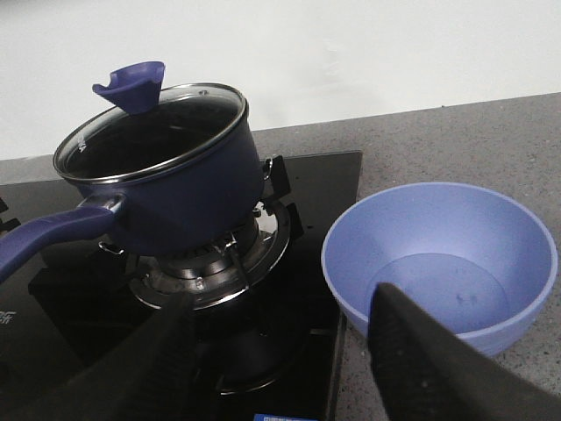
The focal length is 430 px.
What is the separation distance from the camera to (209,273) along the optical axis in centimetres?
40.7

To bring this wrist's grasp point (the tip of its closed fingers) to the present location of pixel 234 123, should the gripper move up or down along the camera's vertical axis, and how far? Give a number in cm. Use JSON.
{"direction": "up", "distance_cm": 9.5}

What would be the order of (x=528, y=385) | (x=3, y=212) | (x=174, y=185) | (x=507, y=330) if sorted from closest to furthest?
(x=528, y=385) < (x=507, y=330) < (x=174, y=185) < (x=3, y=212)

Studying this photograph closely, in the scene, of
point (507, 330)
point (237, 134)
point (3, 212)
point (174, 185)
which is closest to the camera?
point (507, 330)

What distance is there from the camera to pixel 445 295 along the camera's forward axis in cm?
33.0

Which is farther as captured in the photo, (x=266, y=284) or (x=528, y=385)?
(x=266, y=284)

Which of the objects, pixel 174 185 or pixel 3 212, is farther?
pixel 3 212

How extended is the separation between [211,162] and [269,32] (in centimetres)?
31.1

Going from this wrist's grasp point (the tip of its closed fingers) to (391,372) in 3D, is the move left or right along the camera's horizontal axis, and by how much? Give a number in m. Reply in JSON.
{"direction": "right", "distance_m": 0.024}

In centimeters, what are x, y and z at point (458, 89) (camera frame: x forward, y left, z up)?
(58.3, -23.6, 15.0)

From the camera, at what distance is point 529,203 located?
1.328 feet

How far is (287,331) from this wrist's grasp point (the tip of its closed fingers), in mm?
245

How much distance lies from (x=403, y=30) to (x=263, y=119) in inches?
9.18

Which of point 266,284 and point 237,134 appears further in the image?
point 266,284

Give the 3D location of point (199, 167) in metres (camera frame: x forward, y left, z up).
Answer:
(0.328, 0.065, 0.026)

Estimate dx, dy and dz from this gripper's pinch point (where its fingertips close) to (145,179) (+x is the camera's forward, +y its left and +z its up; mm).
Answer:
(199, 102, 48)

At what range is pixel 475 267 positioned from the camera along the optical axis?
13.28 inches

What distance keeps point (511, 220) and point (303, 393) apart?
0.628ft

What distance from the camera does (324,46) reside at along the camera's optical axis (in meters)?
0.57

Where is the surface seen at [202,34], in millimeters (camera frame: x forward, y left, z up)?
(589, 111, 227)

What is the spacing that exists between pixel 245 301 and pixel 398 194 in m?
0.16

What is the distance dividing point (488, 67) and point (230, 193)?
404 mm

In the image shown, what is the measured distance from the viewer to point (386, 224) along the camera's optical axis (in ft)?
1.18

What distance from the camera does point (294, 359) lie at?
0.33 meters

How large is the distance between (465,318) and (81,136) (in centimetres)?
35.6

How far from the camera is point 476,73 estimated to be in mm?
565

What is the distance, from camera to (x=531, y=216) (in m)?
0.29
